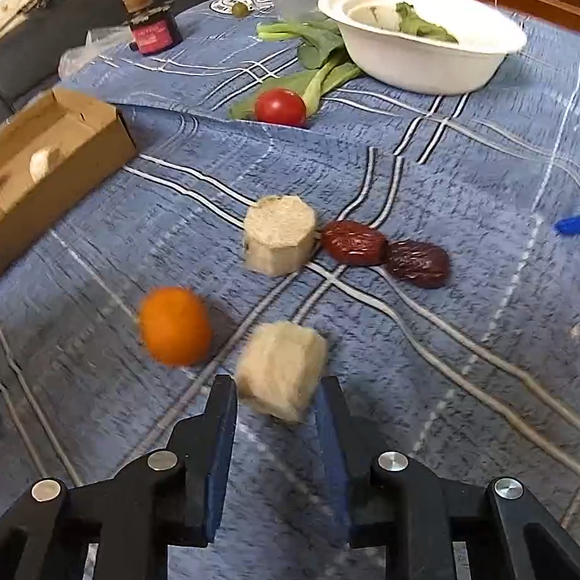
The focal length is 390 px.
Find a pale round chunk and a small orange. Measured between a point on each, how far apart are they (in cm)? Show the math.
Pale round chunk: at (278, 224), depth ≈ 16.3 cm
Small orange: at (174, 321), depth ≈ 13.8 cm
Difference across the image ≈ 5.5 cm
Depth difference = 16.3 - 13.8 = 2.5 cm
Distance = sqrt(difference across the image^2 + depth difference^2) = sqrt(5.5^2 + 2.5^2) = 6.0 cm
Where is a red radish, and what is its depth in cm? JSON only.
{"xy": [278, 104], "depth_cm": 21.9}
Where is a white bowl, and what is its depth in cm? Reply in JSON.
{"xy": [408, 62], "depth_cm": 20.5}
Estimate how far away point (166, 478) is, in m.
0.073
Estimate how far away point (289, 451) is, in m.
0.129
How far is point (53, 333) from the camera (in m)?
0.186
